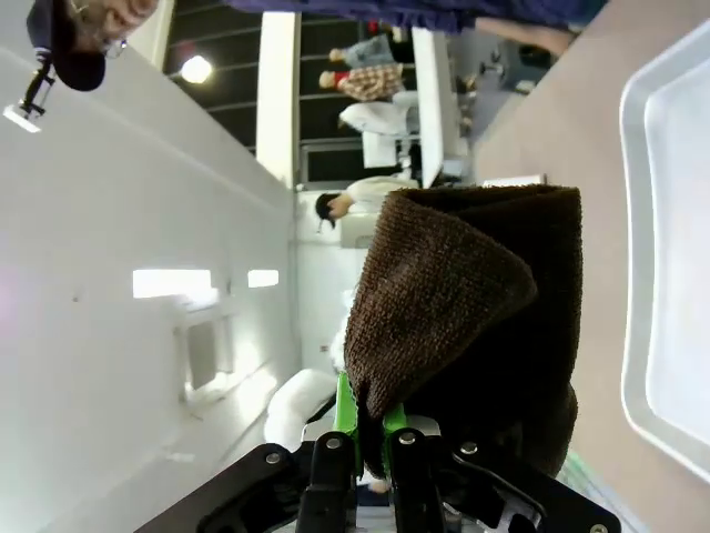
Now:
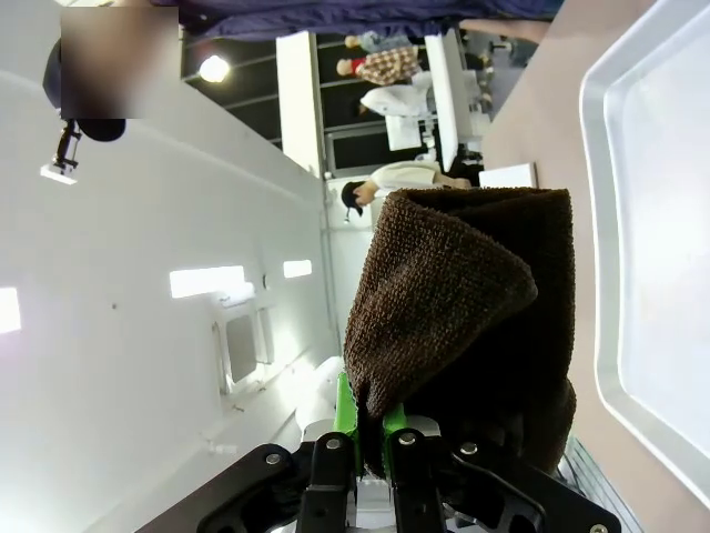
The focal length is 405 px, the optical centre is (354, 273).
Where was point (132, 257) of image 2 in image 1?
[97, 251]
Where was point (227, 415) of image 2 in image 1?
[185, 424]
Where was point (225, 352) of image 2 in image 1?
[185, 359]
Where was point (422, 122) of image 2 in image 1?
[399, 142]
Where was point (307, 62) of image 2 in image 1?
[289, 73]
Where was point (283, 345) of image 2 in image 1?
[244, 355]
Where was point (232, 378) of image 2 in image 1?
[192, 385]
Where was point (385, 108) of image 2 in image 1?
[364, 124]
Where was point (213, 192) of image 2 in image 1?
[185, 193]
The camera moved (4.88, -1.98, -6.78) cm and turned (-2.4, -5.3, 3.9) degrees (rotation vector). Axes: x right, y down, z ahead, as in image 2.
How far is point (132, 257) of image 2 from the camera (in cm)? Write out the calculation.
Same point in image 1: (97, 251)
Lens distortion: too large to triangulate
Estimated depth ≈ 215.2 cm
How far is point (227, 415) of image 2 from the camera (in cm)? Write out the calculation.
Same point in image 1: (185, 424)
Lens distortion: too large to triangulate
Estimated depth ≈ 289.0 cm
